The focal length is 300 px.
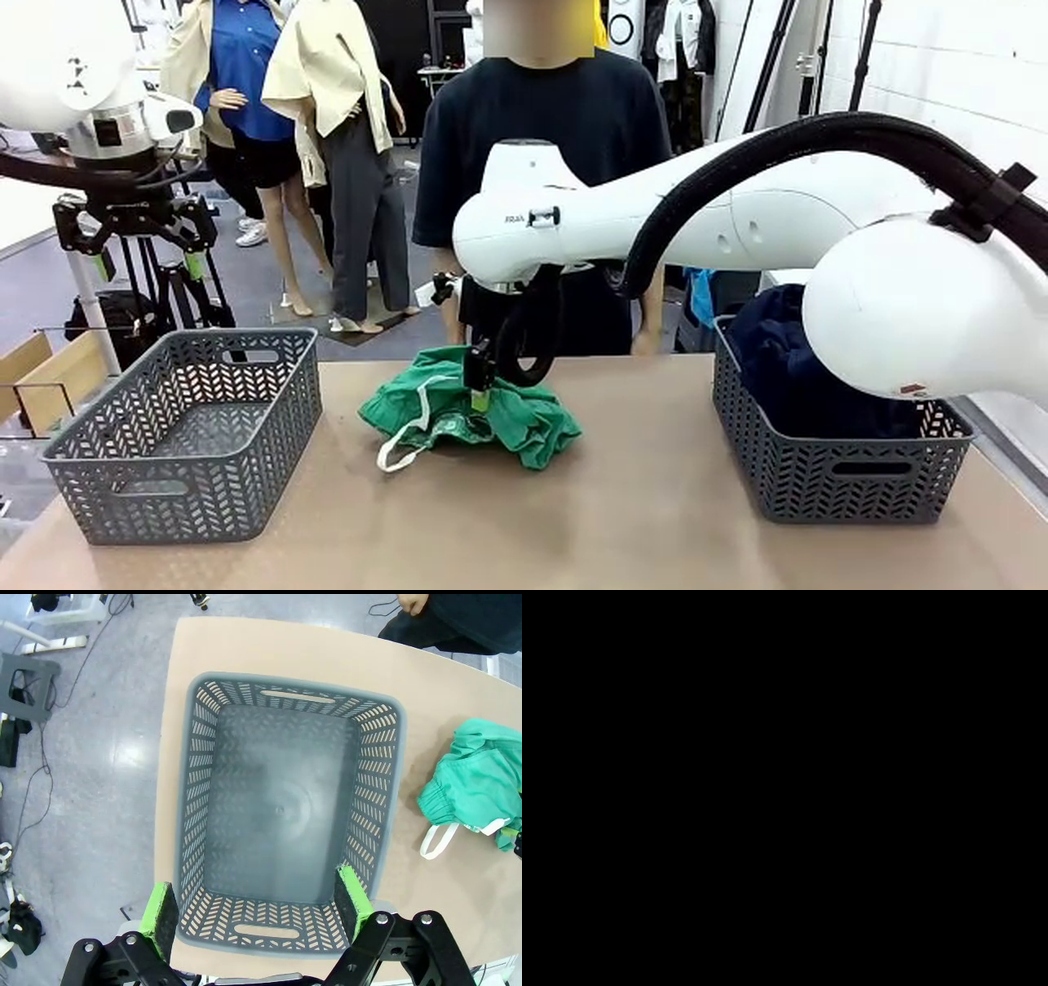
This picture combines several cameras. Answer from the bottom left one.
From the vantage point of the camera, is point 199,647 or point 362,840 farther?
point 199,647

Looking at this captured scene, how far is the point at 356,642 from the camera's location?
0.378 m

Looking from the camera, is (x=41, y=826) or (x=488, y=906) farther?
(x=41, y=826)

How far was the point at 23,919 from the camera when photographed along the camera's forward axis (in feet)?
4.313

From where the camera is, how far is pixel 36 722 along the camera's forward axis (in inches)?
50.24

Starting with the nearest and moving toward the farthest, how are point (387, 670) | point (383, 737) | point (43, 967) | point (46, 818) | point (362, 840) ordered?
point (383, 737)
point (362, 840)
point (387, 670)
point (46, 818)
point (43, 967)

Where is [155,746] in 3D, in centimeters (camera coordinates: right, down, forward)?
(-47.8, -20.8, 127.5)

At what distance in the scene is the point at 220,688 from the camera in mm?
305

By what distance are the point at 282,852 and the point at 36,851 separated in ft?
5.554

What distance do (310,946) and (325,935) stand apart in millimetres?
33

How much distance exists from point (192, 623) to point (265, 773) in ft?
0.820

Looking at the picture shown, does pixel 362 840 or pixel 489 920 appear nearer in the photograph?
pixel 362 840

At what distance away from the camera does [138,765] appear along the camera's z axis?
1.290 meters

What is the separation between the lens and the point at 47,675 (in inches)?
45.64

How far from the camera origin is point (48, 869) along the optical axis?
139.0cm

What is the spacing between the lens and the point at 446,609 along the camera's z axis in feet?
1.515

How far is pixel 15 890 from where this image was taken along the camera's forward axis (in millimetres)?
1432

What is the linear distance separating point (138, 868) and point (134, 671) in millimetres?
960

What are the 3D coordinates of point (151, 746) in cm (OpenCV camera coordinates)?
(-49.8, -21.3, 127.5)

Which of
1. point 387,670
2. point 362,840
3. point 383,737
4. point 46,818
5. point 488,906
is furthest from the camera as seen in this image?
point 46,818

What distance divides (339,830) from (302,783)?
0.289 feet

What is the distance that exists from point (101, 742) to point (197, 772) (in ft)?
3.929

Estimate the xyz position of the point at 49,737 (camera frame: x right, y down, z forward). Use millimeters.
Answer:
(-1139, -295, 1286)
